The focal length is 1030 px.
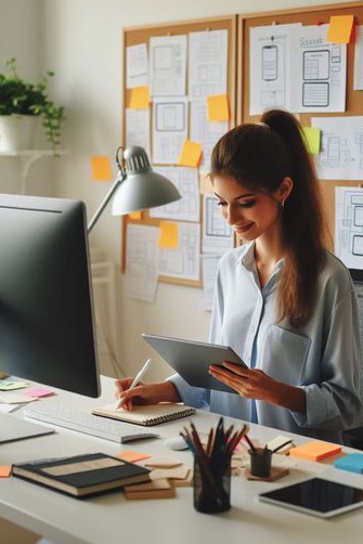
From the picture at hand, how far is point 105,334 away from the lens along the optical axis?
4.19m

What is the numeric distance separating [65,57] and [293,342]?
2418mm

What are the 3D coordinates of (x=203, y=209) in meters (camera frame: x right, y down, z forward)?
(0.08, -0.23, 3.72)

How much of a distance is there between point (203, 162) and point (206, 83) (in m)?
0.28

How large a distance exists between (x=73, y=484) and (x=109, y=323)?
2.54m

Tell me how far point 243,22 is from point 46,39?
1201mm

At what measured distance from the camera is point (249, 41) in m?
3.46

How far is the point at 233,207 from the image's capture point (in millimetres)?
2196

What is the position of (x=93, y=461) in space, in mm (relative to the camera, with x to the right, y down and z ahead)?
(-151, 324, 1775)

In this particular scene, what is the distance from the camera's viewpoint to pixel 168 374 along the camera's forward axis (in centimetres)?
395

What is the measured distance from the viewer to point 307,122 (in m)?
3.29

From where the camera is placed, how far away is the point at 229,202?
7.21 feet

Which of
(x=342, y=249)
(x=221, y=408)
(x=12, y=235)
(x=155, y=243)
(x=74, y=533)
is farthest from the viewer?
(x=155, y=243)

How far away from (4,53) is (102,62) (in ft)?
1.49

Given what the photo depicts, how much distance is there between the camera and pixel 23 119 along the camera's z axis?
4102mm

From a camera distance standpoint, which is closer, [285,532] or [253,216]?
[285,532]

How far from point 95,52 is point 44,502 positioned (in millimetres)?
2833

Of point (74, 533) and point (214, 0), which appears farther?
point (214, 0)

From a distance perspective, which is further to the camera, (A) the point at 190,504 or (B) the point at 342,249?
(B) the point at 342,249

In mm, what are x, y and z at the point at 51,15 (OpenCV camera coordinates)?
(-551, -1086, 4333)

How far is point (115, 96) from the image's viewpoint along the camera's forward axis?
407 cm

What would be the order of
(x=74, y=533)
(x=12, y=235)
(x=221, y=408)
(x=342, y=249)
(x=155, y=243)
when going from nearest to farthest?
1. (x=74, y=533)
2. (x=12, y=235)
3. (x=221, y=408)
4. (x=342, y=249)
5. (x=155, y=243)

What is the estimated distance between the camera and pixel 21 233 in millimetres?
1927
